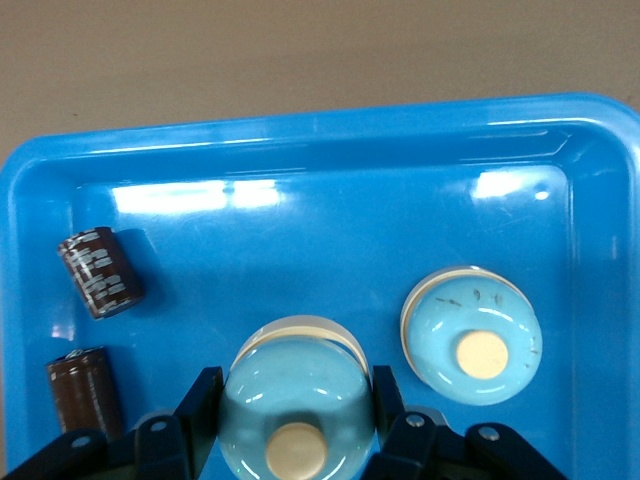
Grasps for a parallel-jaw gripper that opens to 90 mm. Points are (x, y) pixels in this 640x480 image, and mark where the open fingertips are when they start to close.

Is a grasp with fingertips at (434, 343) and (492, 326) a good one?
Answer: No

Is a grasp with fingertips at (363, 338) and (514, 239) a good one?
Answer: No

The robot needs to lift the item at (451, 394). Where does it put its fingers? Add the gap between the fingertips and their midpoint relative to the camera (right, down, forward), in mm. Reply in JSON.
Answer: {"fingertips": [[389, 370], [542, 285]], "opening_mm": 83, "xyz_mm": [68, 42, 186]}

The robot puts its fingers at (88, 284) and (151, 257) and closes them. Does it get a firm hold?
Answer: Yes

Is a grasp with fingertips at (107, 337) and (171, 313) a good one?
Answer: No

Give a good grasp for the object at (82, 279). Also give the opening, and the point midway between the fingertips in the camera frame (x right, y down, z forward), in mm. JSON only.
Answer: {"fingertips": [[86, 206], [152, 336]], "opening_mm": 89, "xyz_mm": [-122, 17, 230]}

